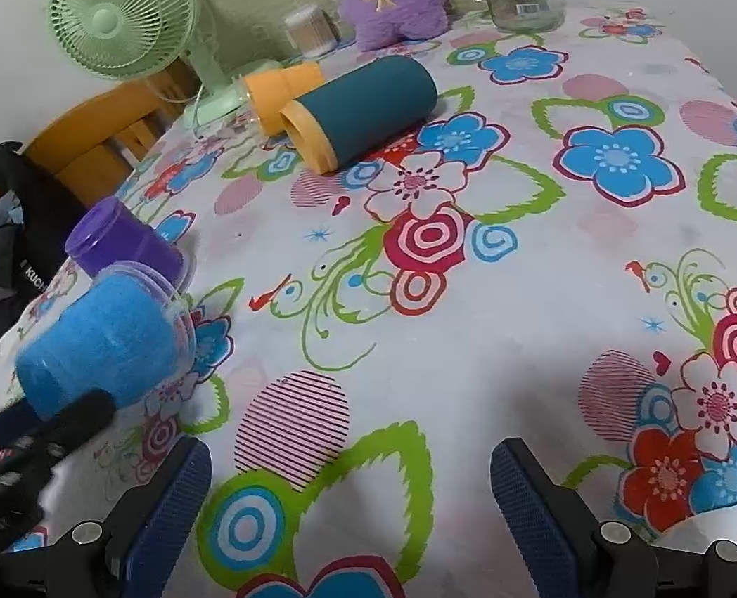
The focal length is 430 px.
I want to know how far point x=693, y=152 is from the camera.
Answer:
around 7.9 inches
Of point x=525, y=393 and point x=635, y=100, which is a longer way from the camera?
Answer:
point x=635, y=100
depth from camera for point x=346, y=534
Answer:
around 5.7 inches
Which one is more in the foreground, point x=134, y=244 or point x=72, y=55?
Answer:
point x=134, y=244
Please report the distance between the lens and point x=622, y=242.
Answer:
around 7.2 inches
